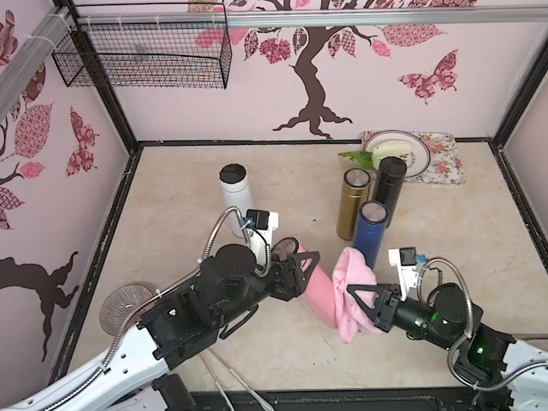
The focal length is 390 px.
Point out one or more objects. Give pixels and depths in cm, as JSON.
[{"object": "black wire basket", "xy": [86, 55], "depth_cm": 98.0}, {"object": "floral rectangular tray", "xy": [446, 167], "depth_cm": 117.5}, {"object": "toy napa cabbage", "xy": [382, 149], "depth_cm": 115.5}, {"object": "white round plate", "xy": [402, 144], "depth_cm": 116.8}, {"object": "metal tongs", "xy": [260, 400], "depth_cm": 75.2}, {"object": "horizontal aluminium back bar", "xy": [83, 15], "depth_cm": 93.0}]
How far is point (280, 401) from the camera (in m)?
0.779
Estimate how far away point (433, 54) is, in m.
1.065
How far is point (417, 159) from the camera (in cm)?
117.5
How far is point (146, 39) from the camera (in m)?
0.949
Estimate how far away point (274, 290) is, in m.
0.617
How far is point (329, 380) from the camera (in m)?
0.801
